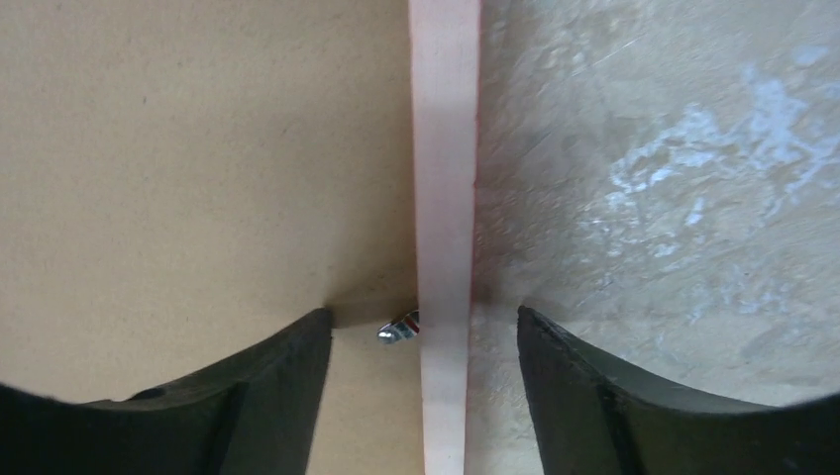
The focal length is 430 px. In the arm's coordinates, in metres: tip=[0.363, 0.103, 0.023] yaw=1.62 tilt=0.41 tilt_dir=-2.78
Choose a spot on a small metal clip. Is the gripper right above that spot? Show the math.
Small metal clip: at (400, 329)
Where the gripper would land: (423, 314)
Gap right in the image ~ -0.009 m
Gap up in the image ~ -0.008 m
Image right, in the arm's axes = (cos(yaw), sin(yaw)) = (cos(1.62), sin(1.62)) = (-0.049, 0.999)
Image up, in the arm's axes = (-sin(yaw), cos(yaw)) = (-0.999, -0.049)
Move = gap right * image right + gap up * image up = -0.009 * (-0.049, 0.999) + (-0.008) * (-0.999, -0.049) = (0.008, -0.009) m
New position = tip + move = (0.363, 0.103) + (0.008, -0.009) = (0.371, 0.094) m
Distance to move = sqrt(0.008**2 + (-0.009)**2) = 0.012 m
Lined up (within 0.02 m)? 0.012 < 0.02, so yes
